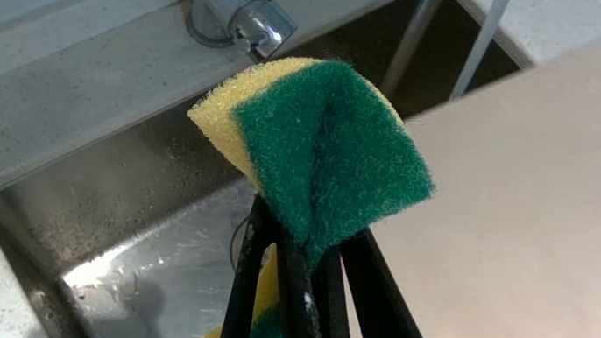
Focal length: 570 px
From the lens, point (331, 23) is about 593 mm away.
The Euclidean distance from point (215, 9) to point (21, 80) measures 177 mm.
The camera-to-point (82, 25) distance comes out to 510 mm.
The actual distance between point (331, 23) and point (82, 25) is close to 240 mm.
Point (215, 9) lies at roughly 486 mm from the camera.
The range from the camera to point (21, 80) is 482 mm.
